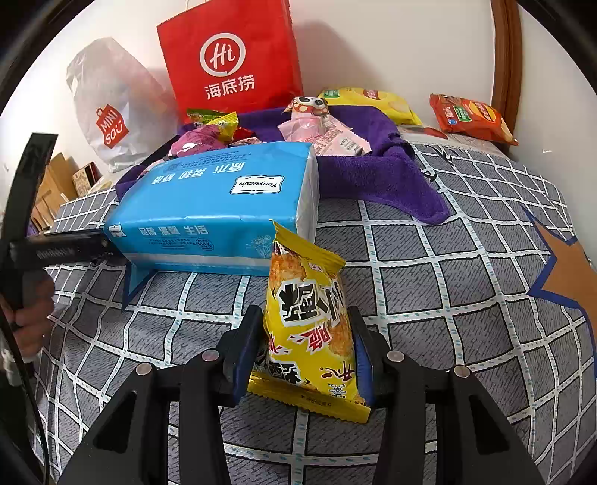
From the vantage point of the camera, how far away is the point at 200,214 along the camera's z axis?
0.110 m

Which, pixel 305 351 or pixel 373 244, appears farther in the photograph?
pixel 373 244

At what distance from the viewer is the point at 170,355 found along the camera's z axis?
0.114m

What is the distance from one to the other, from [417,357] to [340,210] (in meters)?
0.125

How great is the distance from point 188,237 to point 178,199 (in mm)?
25

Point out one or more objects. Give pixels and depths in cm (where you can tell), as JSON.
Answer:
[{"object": "red paper bag", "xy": [231, 60]}, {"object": "yellow chip bag", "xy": [373, 103], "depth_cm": 31.0}, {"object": "white plastic shopping bag", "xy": [112, 108]}, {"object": "upright yellow snack packet", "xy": [310, 321], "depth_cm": 8.9}, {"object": "orange packet", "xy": [470, 118], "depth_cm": 28.8}]

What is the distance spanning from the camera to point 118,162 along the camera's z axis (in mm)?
365

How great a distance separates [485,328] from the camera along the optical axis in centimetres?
10.1

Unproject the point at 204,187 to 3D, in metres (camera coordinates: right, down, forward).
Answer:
(-0.058, -0.039, 0.122)

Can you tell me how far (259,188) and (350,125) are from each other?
248mm

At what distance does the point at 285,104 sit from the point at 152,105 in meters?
0.269

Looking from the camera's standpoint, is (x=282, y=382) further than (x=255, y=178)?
No

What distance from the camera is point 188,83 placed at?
0.945ft

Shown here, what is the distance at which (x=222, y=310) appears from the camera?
0.438 feet

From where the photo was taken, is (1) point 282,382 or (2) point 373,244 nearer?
(1) point 282,382

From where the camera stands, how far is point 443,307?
0.117m

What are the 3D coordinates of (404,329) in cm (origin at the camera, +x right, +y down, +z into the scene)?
(5.6, 4.2, 11.4)

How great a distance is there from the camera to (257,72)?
0.278 m
